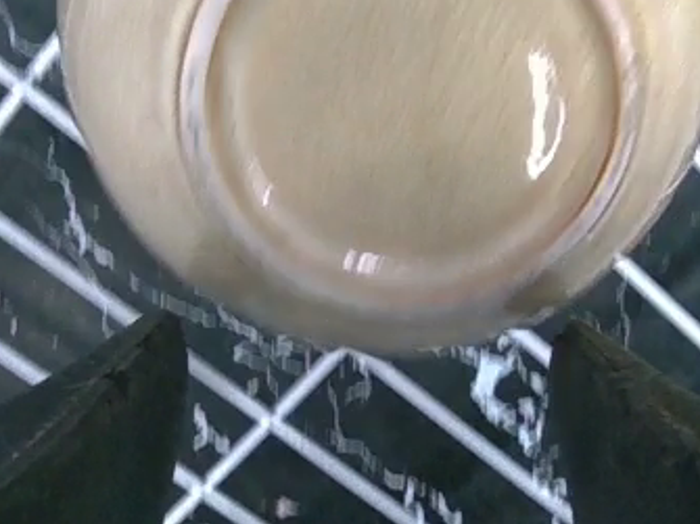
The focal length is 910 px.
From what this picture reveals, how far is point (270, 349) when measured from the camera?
0.250 meters

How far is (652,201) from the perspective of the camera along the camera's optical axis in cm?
12.6

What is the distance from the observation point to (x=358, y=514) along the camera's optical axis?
0.902 ft

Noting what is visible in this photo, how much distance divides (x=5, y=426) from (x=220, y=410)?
0.163 meters

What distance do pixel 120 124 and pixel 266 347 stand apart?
136 mm

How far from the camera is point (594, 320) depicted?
24.9 cm

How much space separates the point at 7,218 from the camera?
23.2cm

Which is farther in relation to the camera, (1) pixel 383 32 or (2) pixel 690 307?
(2) pixel 690 307

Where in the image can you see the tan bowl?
(398, 76)

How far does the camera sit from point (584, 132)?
0.114m

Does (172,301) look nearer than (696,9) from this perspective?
No

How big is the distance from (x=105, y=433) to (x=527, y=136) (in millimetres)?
62

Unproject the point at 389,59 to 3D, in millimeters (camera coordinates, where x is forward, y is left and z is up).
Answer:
(111, -5, 25)

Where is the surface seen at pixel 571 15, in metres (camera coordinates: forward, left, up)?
(0.108, -0.027, 0.030)

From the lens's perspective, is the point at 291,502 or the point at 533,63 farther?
the point at 291,502

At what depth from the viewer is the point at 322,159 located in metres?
0.115

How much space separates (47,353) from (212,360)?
1.76 inches

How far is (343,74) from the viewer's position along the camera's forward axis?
0.366 ft
